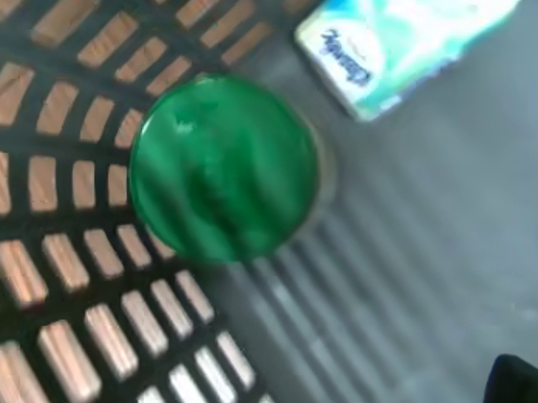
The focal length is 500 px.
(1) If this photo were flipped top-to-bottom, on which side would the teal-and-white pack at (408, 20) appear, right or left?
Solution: Right
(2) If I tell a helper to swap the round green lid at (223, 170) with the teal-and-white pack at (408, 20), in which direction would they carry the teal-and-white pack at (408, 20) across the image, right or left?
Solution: Left
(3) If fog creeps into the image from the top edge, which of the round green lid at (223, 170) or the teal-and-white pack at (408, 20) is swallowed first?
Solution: The teal-and-white pack
